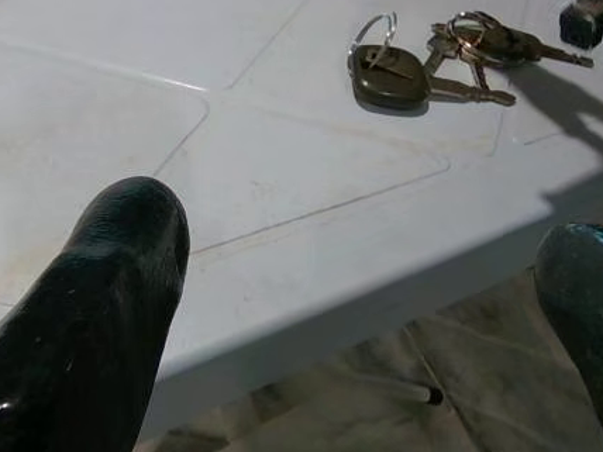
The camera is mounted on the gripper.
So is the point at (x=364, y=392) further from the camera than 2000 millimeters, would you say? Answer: No.
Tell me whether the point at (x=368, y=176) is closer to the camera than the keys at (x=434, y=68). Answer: Yes.
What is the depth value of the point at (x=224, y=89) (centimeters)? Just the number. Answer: 23.1
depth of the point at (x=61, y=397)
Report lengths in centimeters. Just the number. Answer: 6.2
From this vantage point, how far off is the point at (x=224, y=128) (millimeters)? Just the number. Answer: 216
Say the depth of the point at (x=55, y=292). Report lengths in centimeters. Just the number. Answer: 6.8
